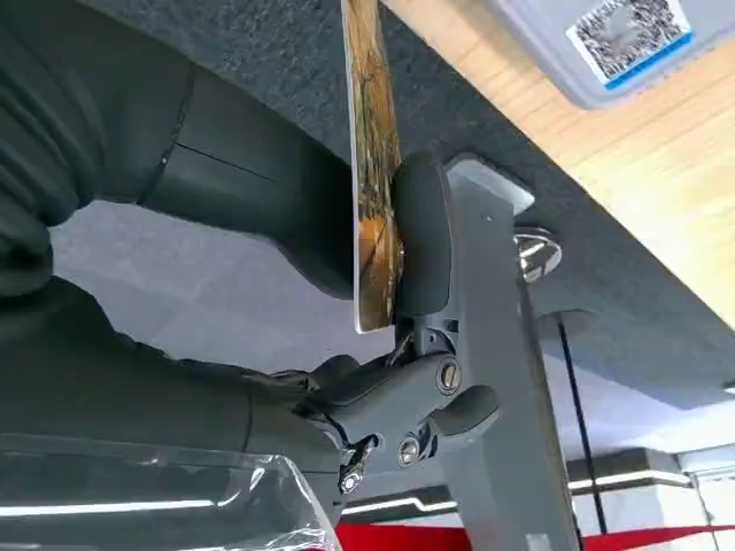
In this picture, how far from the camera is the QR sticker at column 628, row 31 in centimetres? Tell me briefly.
That's 11.5 cm.
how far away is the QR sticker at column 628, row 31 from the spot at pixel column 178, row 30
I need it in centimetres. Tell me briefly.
approx 96.5 cm
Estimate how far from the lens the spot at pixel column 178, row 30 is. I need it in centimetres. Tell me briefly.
90.7 cm, roughly.
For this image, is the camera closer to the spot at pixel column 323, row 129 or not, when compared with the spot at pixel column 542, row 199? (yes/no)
Yes.
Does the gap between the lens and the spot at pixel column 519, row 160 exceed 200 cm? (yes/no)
No.
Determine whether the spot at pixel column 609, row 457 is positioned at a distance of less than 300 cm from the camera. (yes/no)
No.
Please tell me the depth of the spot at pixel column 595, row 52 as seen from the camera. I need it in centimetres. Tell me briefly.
The depth is 11.9 cm.
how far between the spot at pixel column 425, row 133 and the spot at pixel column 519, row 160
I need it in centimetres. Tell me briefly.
About 26.1 cm apart.
